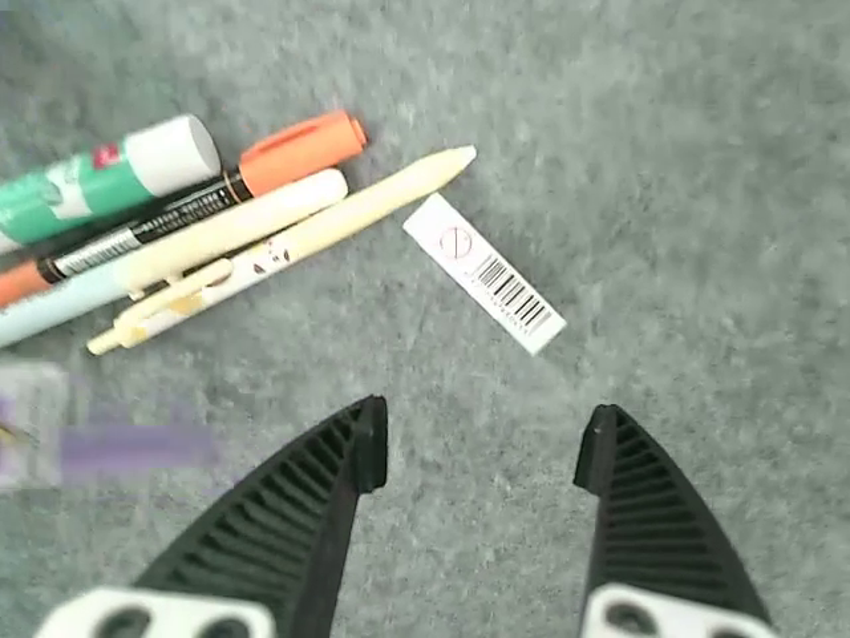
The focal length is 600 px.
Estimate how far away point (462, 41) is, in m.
0.190
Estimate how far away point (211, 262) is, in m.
0.198
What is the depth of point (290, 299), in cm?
20.2
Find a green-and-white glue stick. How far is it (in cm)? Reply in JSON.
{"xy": [106, 168], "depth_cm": 18.1}
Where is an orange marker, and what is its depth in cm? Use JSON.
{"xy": [272, 153], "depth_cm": 18.6}
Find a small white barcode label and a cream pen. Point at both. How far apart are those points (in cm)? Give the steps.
Small white barcode label: pixel (485, 273), depth ~ 18.5 cm
Cream pen: pixel (319, 219), depth ~ 18.9 cm
Offset in the image plane ~ 5.5 cm
Depth offset = 18.9 - 18.5 = 0.4 cm
Straight-line distance = sqrt(offset in the image plane**2 + depth offset**2) = sqrt(5.5**2 + 0.4**2) = 5.5 cm
